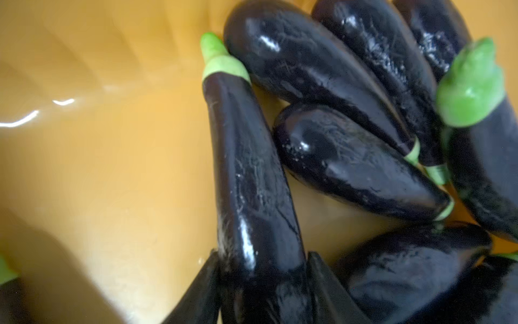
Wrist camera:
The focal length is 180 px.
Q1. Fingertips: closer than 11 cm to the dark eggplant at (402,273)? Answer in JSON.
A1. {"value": true}

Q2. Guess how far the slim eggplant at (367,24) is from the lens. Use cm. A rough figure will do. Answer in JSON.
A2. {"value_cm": 10}

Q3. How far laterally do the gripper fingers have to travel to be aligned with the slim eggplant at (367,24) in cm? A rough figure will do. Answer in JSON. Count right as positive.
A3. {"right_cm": 6}

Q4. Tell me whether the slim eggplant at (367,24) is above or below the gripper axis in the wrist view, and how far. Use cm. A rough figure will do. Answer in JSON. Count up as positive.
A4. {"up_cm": 11}

